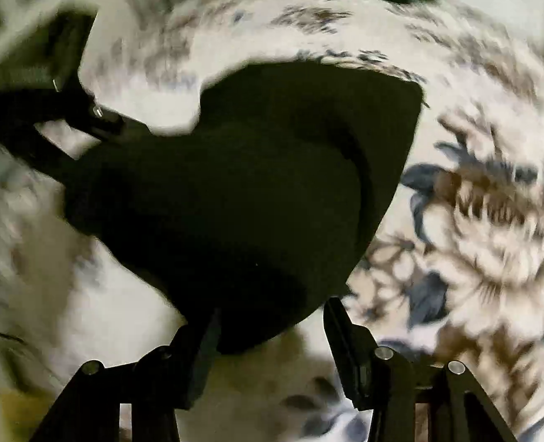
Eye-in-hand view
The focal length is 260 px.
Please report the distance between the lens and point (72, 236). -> 321 mm
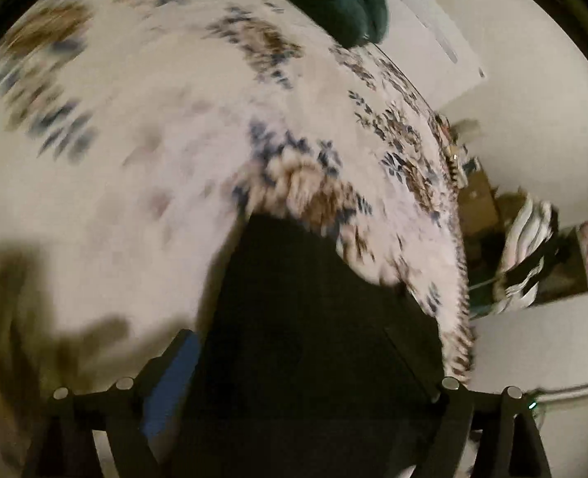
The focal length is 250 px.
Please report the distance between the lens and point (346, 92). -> 472 mm
